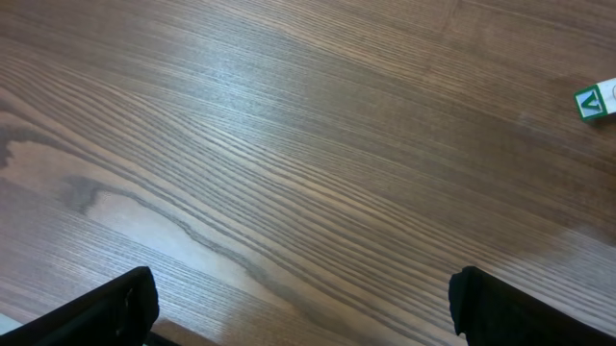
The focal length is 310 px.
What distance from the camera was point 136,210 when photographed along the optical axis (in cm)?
34.9

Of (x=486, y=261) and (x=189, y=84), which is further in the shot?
(x=189, y=84)

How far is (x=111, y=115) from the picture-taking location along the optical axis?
0.357m

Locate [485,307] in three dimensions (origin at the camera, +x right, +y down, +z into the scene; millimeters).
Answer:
(46, 35, 80)

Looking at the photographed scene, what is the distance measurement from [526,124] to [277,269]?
0.294 meters

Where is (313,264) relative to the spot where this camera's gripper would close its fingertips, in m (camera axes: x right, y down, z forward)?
(0.005, 0.062, 0.231)

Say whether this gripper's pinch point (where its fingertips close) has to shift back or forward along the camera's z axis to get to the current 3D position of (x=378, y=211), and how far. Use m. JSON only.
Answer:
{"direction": "forward", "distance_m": 0.227}

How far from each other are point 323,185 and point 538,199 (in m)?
0.214

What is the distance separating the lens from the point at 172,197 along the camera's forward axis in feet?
1.132

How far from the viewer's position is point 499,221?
31.0 centimetres

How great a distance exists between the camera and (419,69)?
32.5 centimetres

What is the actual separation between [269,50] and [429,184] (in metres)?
0.222

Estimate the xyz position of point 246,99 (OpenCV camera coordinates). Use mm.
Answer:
(-68, -81, 342)

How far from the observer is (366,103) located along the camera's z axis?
329 millimetres

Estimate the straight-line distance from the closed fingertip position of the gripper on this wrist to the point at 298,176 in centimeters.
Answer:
23.9

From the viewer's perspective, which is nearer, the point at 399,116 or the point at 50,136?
the point at 399,116

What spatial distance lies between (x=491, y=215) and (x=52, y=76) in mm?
515

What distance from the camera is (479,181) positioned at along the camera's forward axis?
12.37 inches

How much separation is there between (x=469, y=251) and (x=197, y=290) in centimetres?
28.7

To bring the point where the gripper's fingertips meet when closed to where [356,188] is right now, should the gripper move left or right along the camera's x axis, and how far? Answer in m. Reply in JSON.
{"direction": "right", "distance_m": 0.050}

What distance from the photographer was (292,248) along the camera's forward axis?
0.329 m

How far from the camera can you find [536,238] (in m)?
0.306

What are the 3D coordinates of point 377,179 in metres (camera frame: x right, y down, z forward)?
(0.071, 0.006, 0.324)

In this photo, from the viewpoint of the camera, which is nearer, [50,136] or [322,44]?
[322,44]

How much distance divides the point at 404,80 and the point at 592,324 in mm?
299
